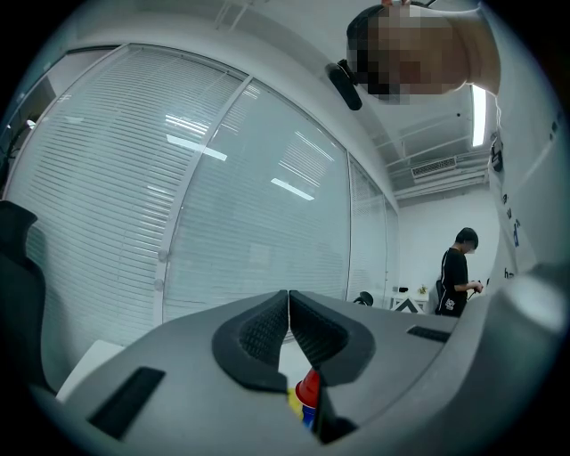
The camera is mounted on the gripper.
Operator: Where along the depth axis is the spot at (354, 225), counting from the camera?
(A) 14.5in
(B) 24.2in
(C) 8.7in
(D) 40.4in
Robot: D
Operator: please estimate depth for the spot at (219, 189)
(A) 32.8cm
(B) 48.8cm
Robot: B
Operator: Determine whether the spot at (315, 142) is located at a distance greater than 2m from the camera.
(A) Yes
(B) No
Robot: B
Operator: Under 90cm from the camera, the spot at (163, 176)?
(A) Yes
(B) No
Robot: A
